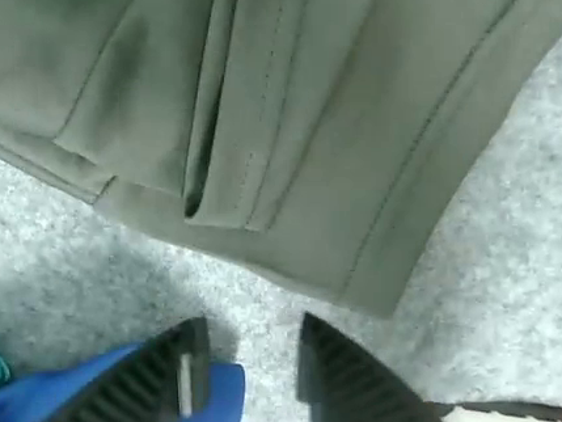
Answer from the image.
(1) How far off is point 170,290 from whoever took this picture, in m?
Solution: 0.198 metres.
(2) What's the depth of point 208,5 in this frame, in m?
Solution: 0.163 metres.
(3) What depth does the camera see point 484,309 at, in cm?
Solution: 21.8 centimetres.
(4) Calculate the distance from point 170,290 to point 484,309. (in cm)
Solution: 11.3 centimetres.
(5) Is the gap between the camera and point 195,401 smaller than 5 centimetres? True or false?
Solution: False.
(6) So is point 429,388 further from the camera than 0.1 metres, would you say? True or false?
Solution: True.
